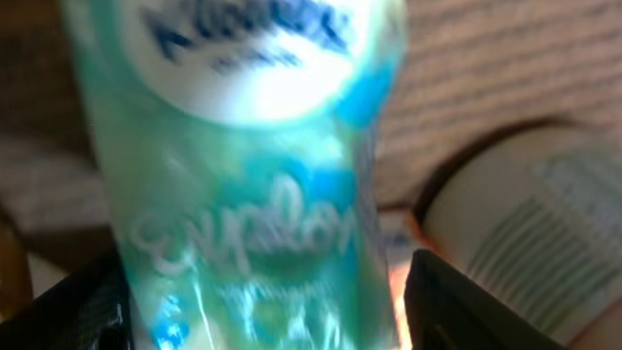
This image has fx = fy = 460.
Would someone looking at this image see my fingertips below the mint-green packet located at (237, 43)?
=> yes
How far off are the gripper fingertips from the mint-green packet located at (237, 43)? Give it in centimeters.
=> approximately 5.5 centimeters
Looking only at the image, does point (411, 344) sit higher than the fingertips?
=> no
